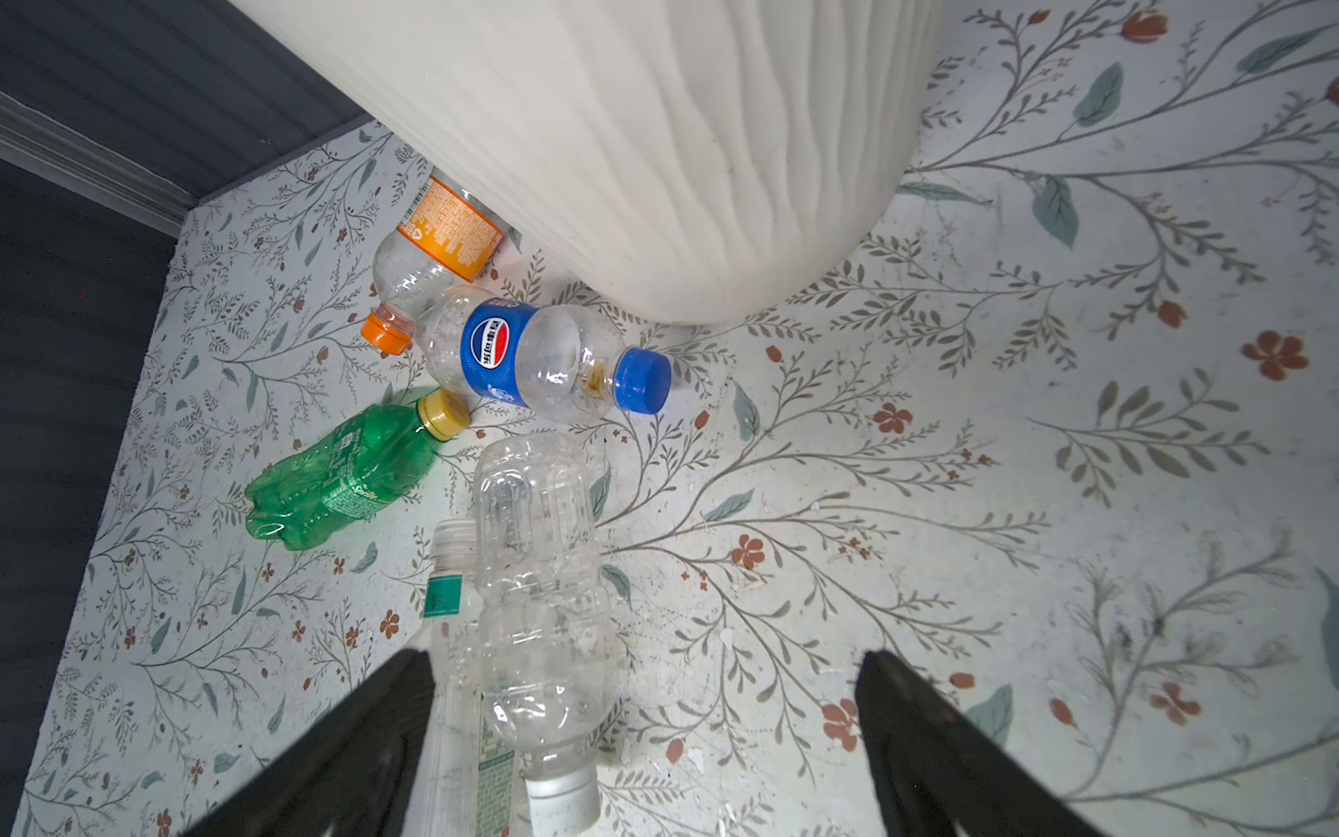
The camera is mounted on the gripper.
the green bottle at (323, 489) end-to-end length (inches): 6.3
straight-line distance the blue-capped bottle at (551, 358) to the green bottle at (323, 489) (inches): 7.2
the blue-capped bottle at (551, 358) vs the green bottle at (323, 489) closest: blue-capped bottle
width (the green bottle at (323, 489)) (inches): 2.5
